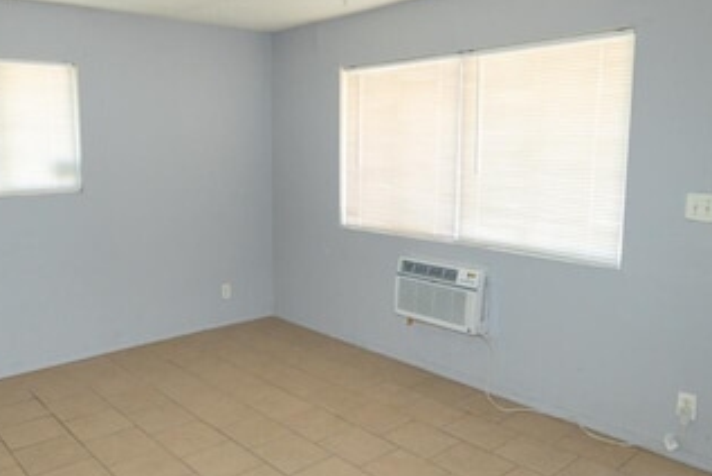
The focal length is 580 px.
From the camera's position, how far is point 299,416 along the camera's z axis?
3.34 meters

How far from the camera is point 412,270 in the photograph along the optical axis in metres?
3.96

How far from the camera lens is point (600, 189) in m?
3.18

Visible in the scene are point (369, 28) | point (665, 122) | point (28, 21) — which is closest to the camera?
point (665, 122)

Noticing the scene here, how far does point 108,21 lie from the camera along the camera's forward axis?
12.7 ft

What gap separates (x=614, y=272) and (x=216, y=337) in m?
2.89

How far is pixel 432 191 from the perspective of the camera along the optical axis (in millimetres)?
3961

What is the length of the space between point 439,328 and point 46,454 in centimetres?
245

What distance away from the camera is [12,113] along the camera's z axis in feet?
11.6

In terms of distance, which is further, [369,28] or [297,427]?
[369,28]

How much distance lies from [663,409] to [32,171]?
393 cm

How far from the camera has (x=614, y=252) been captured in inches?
125

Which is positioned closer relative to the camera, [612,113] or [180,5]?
[612,113]

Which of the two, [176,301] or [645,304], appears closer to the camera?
[645,304]

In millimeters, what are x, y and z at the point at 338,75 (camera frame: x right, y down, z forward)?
(-165, -1247, 4382)

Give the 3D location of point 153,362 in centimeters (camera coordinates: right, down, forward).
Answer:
(-146, 89, 401)

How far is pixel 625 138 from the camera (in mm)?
3063

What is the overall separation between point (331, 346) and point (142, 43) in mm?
2685

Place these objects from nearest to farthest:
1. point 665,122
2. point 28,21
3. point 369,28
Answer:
point 665,122, point 28,21, point 369,28

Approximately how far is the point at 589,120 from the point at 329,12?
1966 millimetres

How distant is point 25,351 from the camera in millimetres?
3722

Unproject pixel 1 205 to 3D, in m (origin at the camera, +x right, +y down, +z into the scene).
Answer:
(-2.33, -0.21, 3.52)

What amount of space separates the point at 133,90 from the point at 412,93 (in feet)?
6.61
